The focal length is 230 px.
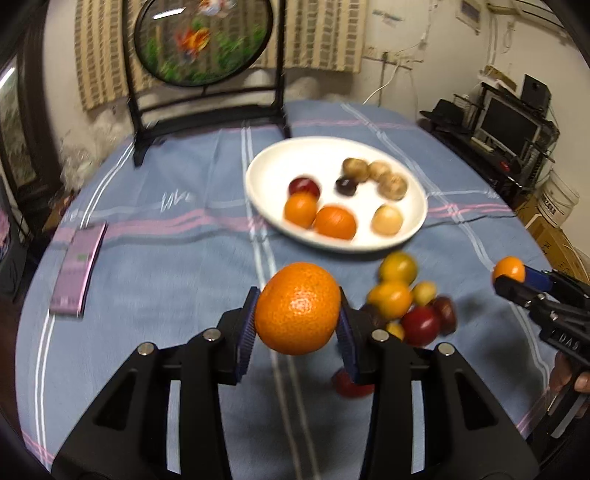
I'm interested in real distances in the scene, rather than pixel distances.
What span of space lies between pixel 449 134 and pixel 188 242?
1.39 meters

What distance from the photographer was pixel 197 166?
14.18 inches

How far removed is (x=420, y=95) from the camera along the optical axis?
1.06 metres

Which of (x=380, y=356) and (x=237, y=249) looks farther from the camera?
(x=237, y=249)

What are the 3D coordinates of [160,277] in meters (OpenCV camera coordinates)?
(-0.146, 0.048, 0.213)

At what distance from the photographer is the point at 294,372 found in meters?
0.16

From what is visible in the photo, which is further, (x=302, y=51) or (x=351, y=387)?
(x=302, y=51)

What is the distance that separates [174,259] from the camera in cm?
23.1

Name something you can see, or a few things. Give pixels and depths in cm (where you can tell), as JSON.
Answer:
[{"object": "white plate", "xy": [258, 192]}, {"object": "phone", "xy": [77, 273]}, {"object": "blue tablecloth", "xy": [166, 259], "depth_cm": 23.0}]

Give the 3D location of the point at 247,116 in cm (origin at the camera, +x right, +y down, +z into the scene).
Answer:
(-10.7, -27.1, 46.5)

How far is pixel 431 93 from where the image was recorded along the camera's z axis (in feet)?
3.42

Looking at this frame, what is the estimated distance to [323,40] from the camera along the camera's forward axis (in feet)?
2.29

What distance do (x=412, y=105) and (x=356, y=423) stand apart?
152.3cm

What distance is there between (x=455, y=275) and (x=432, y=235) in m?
0.07

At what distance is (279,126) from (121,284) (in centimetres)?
44.5

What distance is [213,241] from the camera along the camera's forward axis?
0.810 feet

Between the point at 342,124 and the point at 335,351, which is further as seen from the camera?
the point at 342,124

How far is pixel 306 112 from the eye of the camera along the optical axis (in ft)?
1.83
